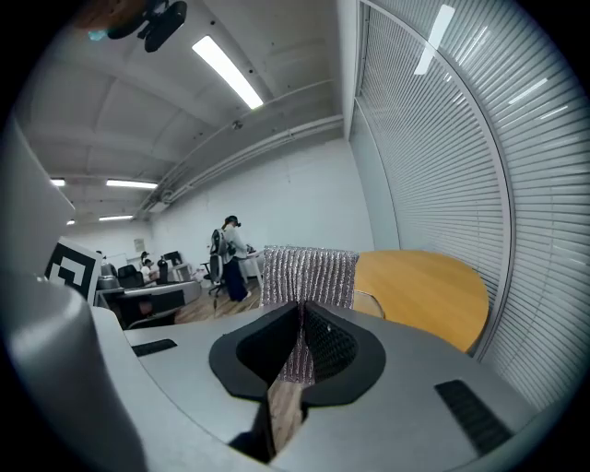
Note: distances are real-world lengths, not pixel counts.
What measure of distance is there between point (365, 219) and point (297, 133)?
79.02 inches

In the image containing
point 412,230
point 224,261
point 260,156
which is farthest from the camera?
point 260,156

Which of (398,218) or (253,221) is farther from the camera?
(253,221)

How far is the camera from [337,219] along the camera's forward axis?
2.549 m

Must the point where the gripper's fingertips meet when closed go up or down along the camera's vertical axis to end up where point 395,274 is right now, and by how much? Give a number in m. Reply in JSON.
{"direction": "down", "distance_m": 0.134}

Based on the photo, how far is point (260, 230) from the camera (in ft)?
9.856

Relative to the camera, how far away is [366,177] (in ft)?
6.115

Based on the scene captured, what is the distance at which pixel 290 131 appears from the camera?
2120 mm

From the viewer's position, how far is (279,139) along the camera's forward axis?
2.283 m

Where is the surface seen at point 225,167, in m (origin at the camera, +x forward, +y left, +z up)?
(2.669, 1.677, 1.506)

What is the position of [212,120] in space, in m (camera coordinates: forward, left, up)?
(2.188, 1.923, 2.492)

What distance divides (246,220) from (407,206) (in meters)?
2.997

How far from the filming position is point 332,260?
12.6 cm

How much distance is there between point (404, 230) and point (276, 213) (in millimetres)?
2349

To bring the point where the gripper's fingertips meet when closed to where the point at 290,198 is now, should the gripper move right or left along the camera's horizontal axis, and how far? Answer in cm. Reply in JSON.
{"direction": "left", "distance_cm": 21.0}

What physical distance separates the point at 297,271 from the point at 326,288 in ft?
0.100

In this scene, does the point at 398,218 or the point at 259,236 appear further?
the point at 259,236

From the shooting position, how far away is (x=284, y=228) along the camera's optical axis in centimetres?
286.6

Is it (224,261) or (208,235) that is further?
(208,235)

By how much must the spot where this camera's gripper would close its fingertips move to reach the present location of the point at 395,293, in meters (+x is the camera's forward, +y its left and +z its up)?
(0.337, -0.361, -0.165)

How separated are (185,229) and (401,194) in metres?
5.232

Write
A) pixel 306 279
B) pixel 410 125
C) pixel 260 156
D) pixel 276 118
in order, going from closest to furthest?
1. pixel 306 279
2. pixel 410 125
3. pixel 276 118
4. pixel 260 156

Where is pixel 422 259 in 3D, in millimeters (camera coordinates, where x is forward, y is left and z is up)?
(640, -688, -136)

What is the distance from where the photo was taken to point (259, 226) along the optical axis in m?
3.003

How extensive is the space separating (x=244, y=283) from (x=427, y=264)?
3.318m

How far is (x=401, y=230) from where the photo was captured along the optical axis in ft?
3.788

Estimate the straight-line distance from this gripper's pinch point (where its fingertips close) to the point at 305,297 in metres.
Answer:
0.016
